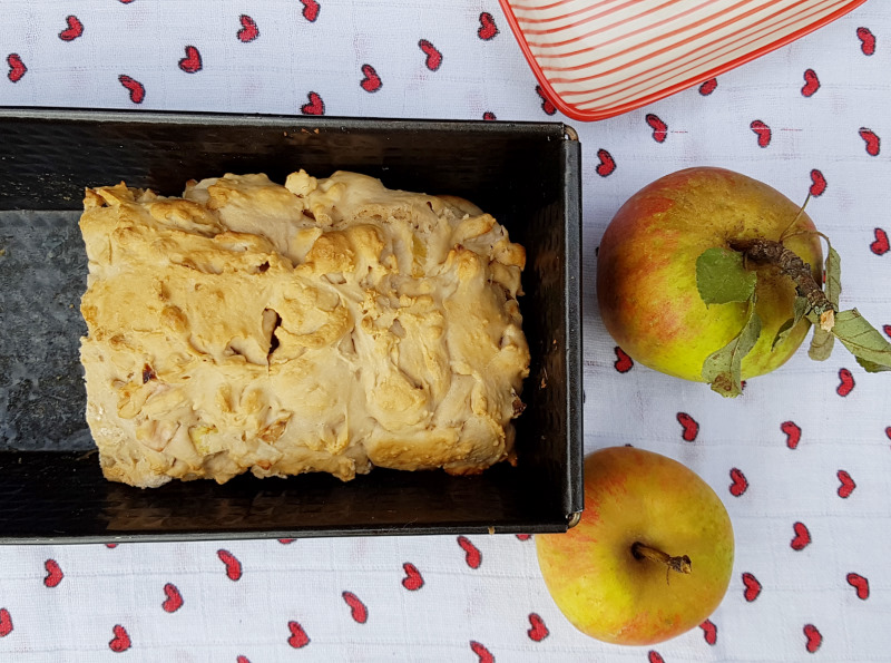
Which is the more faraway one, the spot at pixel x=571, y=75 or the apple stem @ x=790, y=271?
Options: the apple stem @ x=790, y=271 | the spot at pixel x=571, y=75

the spot at pixel x=571, y=75

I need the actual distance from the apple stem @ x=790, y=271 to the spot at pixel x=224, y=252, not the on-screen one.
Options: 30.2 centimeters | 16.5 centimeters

16.5 centimeters

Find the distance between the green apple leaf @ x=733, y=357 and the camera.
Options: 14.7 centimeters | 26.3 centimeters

26.3 centimeters

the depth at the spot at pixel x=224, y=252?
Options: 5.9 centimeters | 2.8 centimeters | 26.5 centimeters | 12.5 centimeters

26.5 centimeters

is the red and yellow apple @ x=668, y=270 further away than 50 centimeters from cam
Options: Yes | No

No

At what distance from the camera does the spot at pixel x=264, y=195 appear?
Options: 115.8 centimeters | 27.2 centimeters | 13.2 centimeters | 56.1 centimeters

27.2 centimeters

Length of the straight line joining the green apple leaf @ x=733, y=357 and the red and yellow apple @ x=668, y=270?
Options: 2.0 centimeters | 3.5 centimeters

3.5 centimeters

